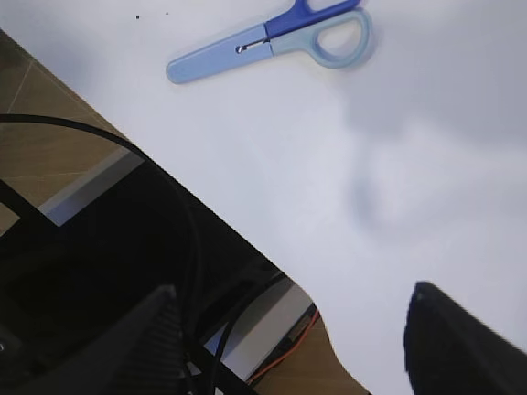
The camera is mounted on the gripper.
Determine whether the blue scissors located at (275,41) is within 8.1 centimeters of the end-effector fingertips. Write 1 for yes and 0 for no.
0

